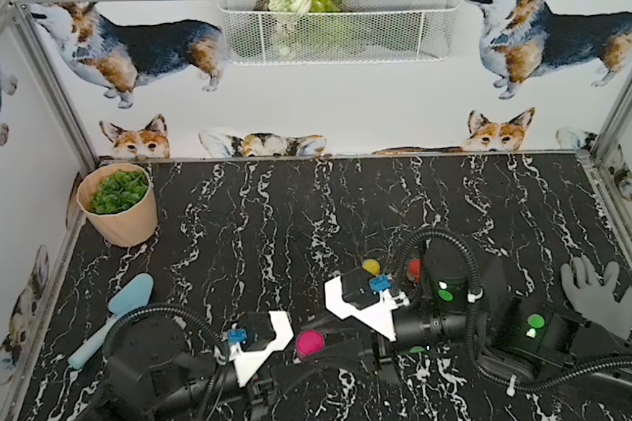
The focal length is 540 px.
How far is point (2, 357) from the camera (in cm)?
92.8
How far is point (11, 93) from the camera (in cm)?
96.8
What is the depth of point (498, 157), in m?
1.250
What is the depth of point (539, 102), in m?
1.183
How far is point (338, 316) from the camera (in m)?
0.535
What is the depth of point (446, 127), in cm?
123.9
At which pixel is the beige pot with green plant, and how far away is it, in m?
(115, 198), 1.017 m
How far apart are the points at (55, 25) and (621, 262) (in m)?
1.180
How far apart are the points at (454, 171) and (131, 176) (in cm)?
69.1
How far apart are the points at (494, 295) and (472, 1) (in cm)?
69.3
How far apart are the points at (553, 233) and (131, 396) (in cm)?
88.8
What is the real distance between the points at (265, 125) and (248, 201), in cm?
19.3
